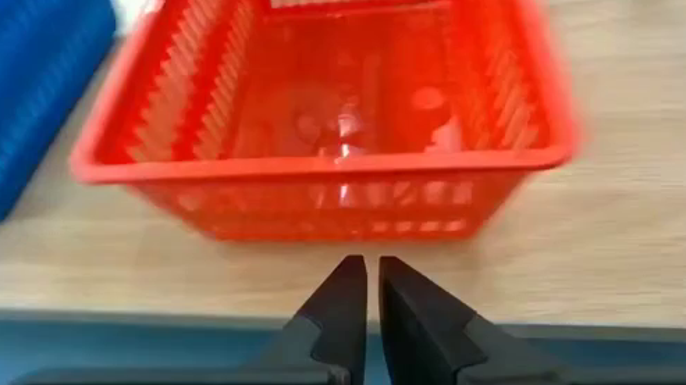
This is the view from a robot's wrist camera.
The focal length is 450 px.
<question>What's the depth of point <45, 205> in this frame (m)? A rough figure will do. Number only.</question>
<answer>0.18</answer>
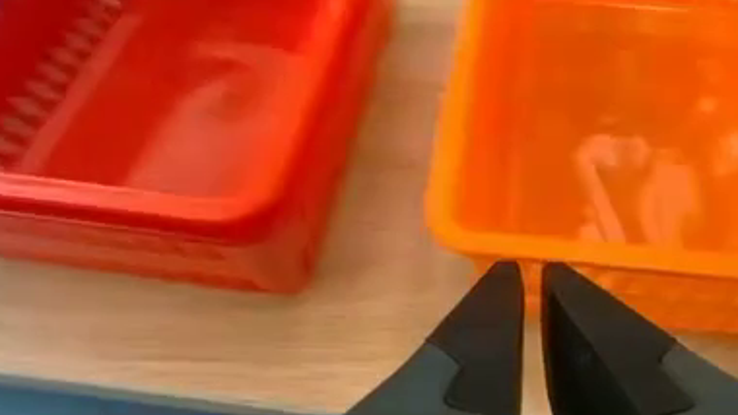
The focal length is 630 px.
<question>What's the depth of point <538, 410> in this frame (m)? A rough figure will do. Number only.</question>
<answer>0.17</answer>
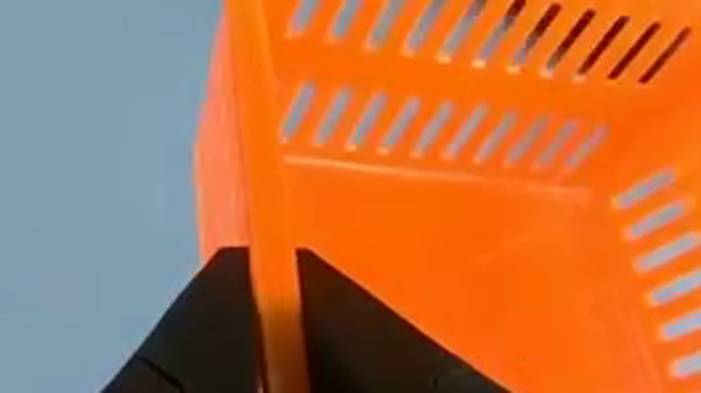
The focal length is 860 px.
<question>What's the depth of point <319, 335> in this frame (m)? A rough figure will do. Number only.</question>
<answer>0.08</answer>
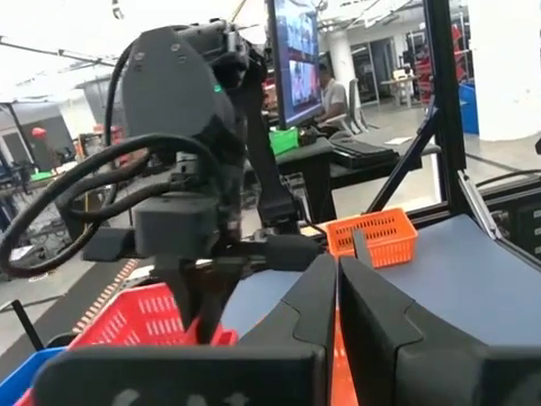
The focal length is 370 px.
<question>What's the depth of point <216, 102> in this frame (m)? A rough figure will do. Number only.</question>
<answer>0.24</answer>
